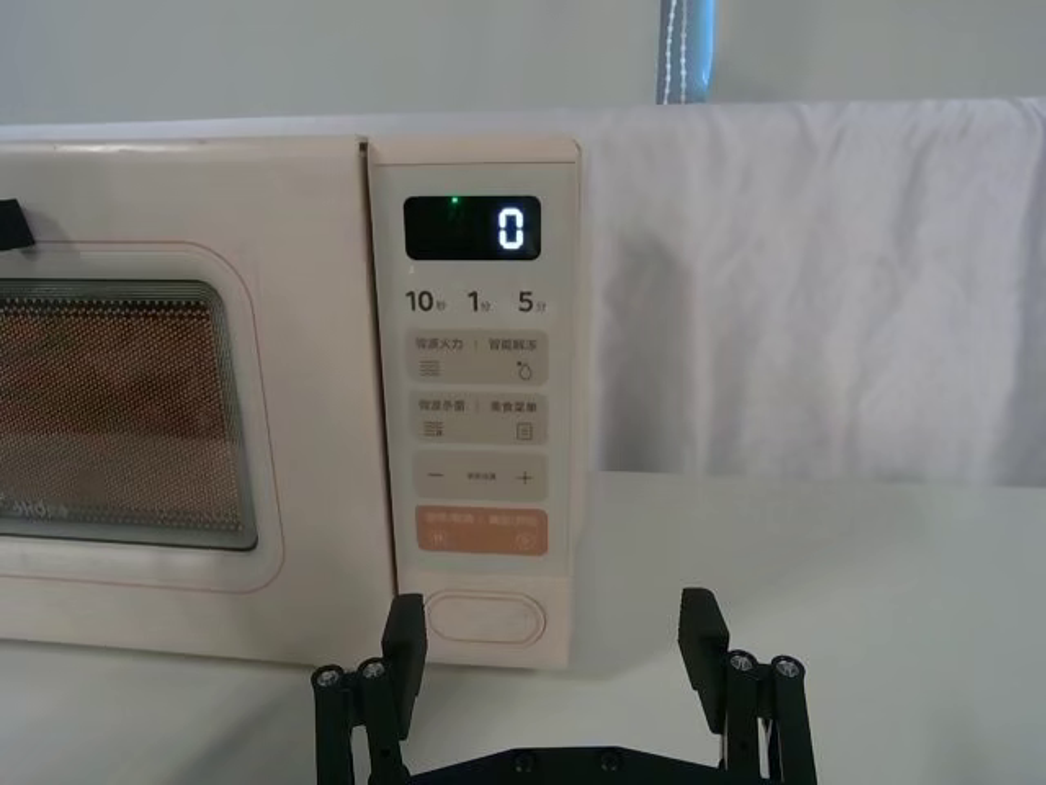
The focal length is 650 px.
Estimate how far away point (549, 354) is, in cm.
26.0
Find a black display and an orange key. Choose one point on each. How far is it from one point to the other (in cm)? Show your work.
Black display: pixel (473, 224), depth ≈ 24.6 cm
Orange key: pixel (482, 532), depth ≈ 28.8 cm
Difference in the image plane ≈ 12.6 cm
Depth difference = 28.8 − 24.6 = 4.2 cm
Total distance = √(difference in the image plane² + depth difference²) = √(12.6² + 4.2²) = 13.3 cm
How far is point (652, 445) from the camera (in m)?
0.64
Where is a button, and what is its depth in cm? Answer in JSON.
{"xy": [482, 619], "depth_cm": 30.3}
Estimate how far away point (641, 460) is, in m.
0.65
